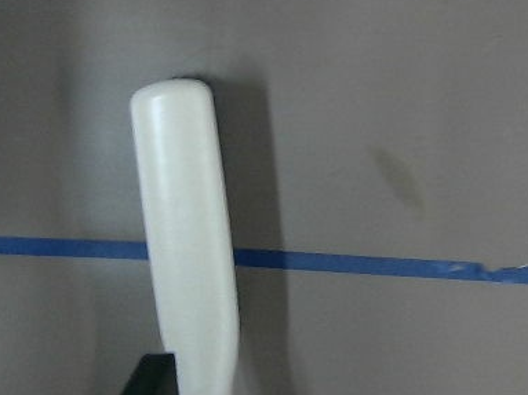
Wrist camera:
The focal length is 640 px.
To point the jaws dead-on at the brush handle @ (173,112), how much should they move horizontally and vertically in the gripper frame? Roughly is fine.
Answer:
Aligning the claw with the brush handle @ (173,112) in the tool frame takes 9 cm left and 5 cm up.
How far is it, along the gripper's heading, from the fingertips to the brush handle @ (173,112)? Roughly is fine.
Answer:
For the fingertips to be even with the brush handle @ (173,112), the arm must advance 17 cm.
